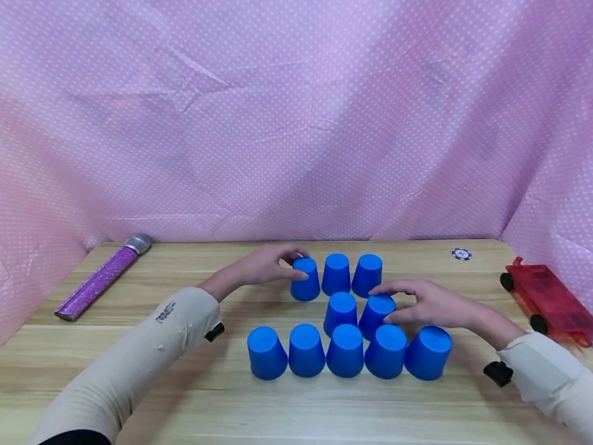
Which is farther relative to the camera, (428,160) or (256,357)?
(428,160)

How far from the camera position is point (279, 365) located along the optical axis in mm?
440

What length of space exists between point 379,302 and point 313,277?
137 mm

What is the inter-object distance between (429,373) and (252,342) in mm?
267

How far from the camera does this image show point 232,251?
0.71 metres

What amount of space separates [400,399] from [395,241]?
0.38 metres

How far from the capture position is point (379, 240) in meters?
0.69

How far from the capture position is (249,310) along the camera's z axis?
1.828 feet

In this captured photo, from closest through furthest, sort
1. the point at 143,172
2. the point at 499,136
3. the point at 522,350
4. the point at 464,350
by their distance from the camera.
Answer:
the point at 522,350 → the point at 464,350 → the point at 499,136 → the point at 143,172

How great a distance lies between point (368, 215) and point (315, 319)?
0.28 m

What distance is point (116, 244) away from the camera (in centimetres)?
73.5

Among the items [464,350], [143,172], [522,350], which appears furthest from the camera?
[143,172]

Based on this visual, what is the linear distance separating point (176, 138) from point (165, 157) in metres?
0.06

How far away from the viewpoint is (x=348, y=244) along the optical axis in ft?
2.28

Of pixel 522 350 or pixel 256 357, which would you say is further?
pixel 256 357

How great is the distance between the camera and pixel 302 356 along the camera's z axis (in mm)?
415

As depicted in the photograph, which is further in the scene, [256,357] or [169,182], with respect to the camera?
[169,182]

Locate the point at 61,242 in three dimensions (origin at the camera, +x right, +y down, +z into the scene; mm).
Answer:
(-514, 49, 643)

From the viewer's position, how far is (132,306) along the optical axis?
0.58 metres

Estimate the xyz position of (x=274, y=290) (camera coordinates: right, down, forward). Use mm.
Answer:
(-45, 154, 584)

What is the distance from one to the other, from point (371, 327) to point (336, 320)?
59 millimetres

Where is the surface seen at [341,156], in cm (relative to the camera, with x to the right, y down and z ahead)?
(8.5, -13.8, 53.4)

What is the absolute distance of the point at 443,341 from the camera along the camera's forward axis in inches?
15.58
